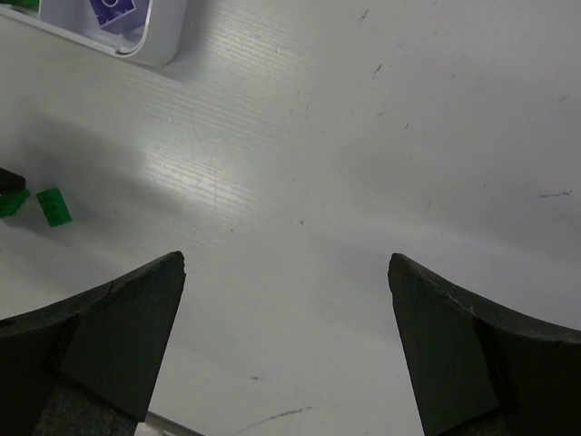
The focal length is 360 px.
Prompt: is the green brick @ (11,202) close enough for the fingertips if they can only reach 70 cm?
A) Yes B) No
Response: A)

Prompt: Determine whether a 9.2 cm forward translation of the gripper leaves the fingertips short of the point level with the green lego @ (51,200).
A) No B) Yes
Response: B)

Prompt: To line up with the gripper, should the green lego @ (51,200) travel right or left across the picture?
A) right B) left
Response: A)

